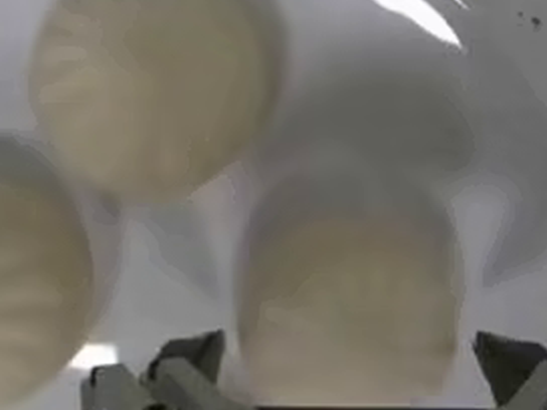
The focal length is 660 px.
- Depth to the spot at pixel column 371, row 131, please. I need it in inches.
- approximately 9.5 in
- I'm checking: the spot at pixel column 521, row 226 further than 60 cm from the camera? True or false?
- false
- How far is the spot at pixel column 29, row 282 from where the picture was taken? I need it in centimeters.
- approximately 22.9 cm
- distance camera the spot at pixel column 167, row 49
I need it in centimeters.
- approximately 22.9 cm
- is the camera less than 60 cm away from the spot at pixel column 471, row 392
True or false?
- true
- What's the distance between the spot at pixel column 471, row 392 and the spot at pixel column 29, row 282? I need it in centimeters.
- approximately 17.2 cm
